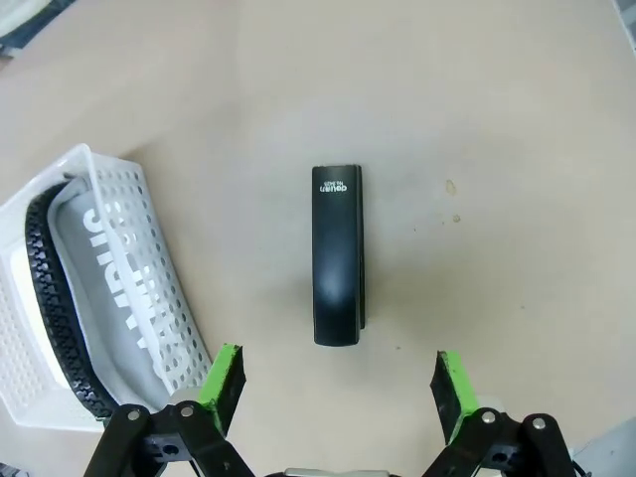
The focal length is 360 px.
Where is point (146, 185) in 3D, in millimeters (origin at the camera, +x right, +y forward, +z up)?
(-141, 286, 55)

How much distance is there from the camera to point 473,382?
0.248 metres

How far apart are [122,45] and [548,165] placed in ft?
1.221

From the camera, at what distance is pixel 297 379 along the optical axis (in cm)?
28.5

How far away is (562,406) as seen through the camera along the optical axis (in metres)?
0.231

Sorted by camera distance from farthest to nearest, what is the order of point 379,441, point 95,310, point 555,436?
point 379,441 > point 95,310 > point 555,436

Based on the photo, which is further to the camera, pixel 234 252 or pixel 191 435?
pixel 234 252

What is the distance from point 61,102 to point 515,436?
1.481 ft

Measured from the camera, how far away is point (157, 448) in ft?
0.281

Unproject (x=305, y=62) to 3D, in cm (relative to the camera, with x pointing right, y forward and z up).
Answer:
(-0.4, 23.6, 13.4)

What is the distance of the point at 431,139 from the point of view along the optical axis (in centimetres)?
22.6

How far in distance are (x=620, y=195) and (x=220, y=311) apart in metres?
0.330

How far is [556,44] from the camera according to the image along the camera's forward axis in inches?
7.29

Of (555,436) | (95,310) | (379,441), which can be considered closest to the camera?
(555,436)

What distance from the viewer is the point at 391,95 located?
0.227 metres

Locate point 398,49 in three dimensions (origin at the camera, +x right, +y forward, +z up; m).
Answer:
(0.061, 0.218, 0.138)

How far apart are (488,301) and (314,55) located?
0.214 meters

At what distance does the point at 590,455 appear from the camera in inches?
9.01

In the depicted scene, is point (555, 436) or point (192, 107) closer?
point (555, 436)

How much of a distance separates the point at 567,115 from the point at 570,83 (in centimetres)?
2.5

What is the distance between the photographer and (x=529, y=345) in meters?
0.232

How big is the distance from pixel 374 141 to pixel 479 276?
0.388 ft

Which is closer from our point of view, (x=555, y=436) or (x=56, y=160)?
(x=555, y=436)
